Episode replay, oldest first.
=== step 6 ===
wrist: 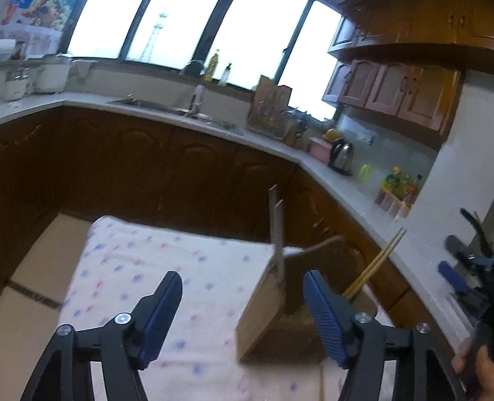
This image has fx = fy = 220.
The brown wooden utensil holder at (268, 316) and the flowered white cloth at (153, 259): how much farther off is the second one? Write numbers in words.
one hundred twenty-eight millimetres

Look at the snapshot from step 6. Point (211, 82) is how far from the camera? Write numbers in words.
one thousand four hundred thirty-three millimetres

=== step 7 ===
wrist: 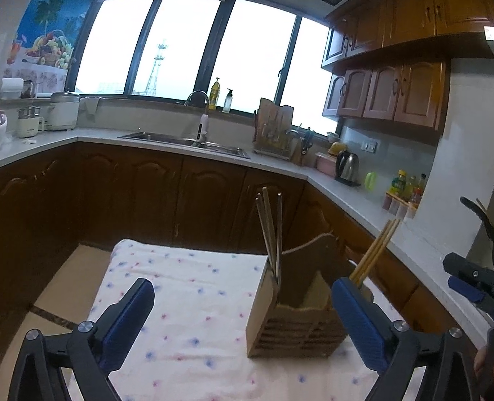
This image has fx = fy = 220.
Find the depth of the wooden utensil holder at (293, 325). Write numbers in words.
two hundred thirty-six millimetres

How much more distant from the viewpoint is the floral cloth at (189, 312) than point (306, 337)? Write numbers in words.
sixty-six millimetres

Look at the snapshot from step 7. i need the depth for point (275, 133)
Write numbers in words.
one thousand five hundred sixty-nine millimetres

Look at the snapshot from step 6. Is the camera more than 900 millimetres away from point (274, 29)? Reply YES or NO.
YES

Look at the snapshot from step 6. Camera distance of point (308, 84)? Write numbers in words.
one thousand seven hundred eight millimetres

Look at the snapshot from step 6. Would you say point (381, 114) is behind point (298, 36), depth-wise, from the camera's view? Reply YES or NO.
NO

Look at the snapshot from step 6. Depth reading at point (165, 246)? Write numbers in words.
three hundred fifty-eight millimetres

